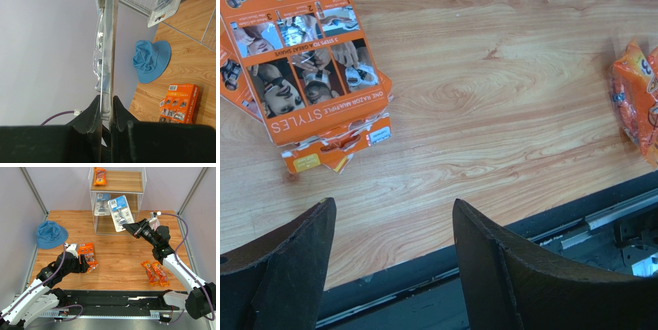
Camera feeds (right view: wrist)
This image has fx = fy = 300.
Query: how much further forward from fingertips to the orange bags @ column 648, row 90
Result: approx. 23.6 centimeters
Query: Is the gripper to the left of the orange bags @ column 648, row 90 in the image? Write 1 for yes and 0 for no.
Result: 1
